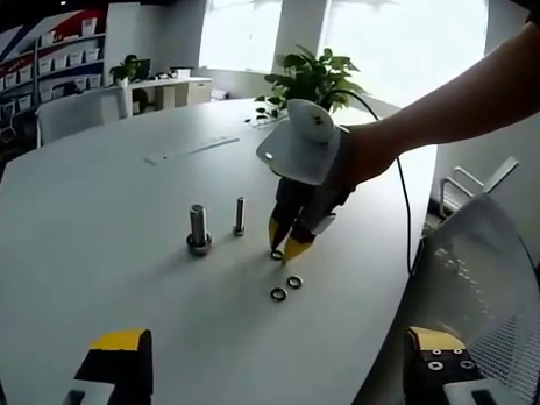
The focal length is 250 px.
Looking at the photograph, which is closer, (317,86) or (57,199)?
(57,199)

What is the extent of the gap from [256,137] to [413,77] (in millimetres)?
2184

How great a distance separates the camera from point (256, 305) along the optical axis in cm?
25.9

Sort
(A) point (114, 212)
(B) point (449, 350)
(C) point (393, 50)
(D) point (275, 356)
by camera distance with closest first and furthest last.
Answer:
(B) point (449, 350) → (D) point (275, 356) → (A) point (114, 212) → (C) point (393, 50)

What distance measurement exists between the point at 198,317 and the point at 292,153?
192 mm

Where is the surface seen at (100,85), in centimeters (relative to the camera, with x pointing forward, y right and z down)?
(350.5, -318.6, -232.9)

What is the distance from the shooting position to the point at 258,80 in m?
3.130

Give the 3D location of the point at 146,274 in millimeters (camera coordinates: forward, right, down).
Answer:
(272, -156, 87)

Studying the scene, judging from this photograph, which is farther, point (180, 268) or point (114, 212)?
point (114, 212)

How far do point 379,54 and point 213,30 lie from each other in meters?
2.641

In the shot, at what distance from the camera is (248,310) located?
9.93 inches

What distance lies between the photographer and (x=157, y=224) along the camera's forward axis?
359mm

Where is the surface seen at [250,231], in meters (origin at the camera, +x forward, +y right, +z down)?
(0.374, -0.029, 0.043)

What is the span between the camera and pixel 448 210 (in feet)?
4.135

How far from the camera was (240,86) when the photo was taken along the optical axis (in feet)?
10.951

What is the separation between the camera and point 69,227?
1.039ft

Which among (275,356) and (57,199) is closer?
(275,356)

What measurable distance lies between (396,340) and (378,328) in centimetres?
2.8

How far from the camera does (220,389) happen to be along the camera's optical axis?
0.171m

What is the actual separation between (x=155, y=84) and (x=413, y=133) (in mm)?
3275

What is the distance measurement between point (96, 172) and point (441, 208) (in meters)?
1.702

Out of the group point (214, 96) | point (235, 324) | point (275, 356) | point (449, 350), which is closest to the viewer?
point (449, 350)

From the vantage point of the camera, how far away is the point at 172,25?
3.614m
